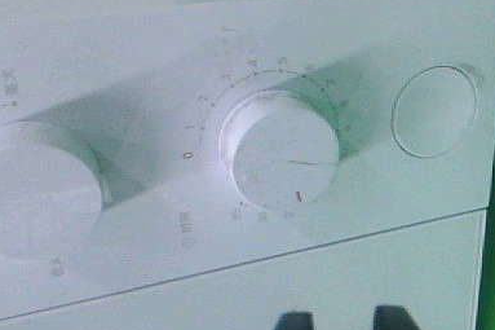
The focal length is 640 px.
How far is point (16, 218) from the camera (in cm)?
18.3
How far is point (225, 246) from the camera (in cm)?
22.9
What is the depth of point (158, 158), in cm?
20.6
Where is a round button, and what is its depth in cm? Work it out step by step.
Position in the image: (434, 110)
Edges: (434, 66), (434, 157)
Span in the image = 157 - 66 = 91 px
True span ≈ 3.4 cm
Distance from the camera = focal length · true span / span in the image = 640 · 3.4 / 91 = 23.9 cm
